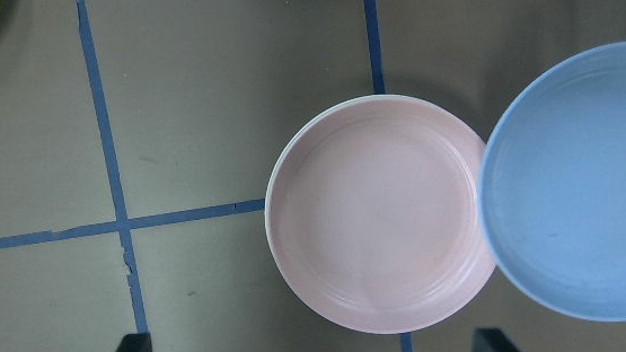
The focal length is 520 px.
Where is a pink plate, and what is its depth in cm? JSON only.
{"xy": [379, 245], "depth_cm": 47.3}
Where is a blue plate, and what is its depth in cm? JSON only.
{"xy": [552, 192], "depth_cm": 43.0}
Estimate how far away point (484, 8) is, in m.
0.448
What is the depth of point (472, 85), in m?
0.458
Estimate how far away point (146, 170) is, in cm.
46.7
